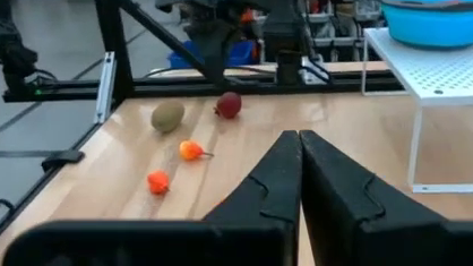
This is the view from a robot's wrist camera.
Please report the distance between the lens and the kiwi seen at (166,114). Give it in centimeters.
64.1 centimeters from the camera.
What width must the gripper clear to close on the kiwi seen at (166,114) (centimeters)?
5.3 centimeters, roughly.
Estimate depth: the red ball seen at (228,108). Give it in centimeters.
Close to 67.2 centimeters.
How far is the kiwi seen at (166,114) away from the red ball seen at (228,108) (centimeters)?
It comes to 10.9 centimeters.
